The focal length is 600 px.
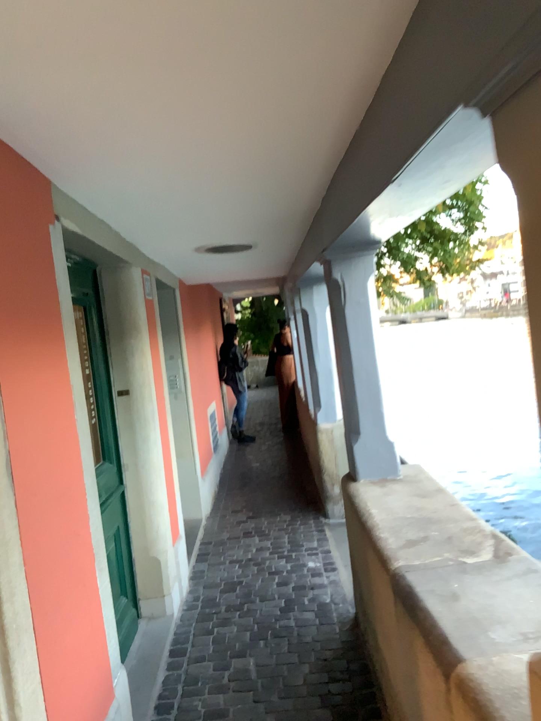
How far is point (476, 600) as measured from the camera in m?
1.56

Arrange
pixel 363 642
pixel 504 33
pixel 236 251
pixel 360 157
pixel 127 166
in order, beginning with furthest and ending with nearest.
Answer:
pixel 236 251 > pixel 363 642 > pixel 127 166 > pixel 360 157 > pixel 504 33

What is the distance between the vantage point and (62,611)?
1.65 meters

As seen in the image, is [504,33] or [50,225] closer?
[504,33]

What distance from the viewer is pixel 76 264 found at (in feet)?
7.60

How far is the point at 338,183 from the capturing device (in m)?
2.16

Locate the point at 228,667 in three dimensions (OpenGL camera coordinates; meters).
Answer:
(-0.19, -1.43, -2.72)

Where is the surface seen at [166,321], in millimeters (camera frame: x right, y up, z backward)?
(-737, 226, -4301)

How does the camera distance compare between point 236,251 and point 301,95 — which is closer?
point 301,95

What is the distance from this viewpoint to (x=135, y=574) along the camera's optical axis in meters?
3.21

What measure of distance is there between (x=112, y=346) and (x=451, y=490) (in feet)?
6.05

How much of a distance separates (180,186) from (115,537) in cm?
162

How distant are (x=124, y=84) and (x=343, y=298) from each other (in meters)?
1.73

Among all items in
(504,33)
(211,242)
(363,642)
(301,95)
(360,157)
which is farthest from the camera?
(211,242)

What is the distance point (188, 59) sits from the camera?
1278 mm

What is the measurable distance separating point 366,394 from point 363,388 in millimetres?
30

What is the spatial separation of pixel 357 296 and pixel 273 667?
1738 millimetres

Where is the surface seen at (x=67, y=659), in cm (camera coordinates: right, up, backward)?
(-56, -86, -168)

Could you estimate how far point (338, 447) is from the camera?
4.63 meters

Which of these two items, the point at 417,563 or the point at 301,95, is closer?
the point at 301,95

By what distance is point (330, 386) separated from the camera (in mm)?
4582

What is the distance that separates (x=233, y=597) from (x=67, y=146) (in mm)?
2691

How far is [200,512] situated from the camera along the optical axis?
16.0 ft
